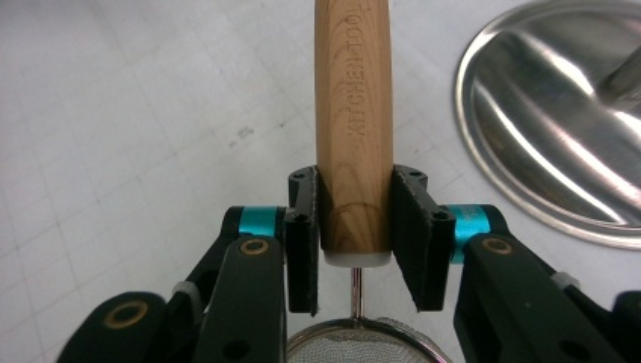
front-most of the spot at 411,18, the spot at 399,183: The spot at 399,183
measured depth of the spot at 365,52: 8.5cm
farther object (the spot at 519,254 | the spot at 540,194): The spot at 540,194
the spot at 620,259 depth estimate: 14.4cm
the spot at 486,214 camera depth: 7.5cm
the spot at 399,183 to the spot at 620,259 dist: 13.2cm
